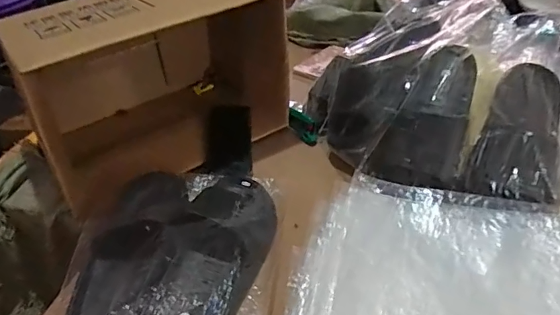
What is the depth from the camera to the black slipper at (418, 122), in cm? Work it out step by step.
Opposite edges: (447, 46), (423, 187)
Real size across the view: about 21.4 cm
Size in pixels = sqrt((447 - 423)^2 + (187 - 46)^2) = 143 px
Focal length: about 450 px
Depth = focal length * real size / size in pixels = 450 * 21.4 / 143 = 67.3 cm
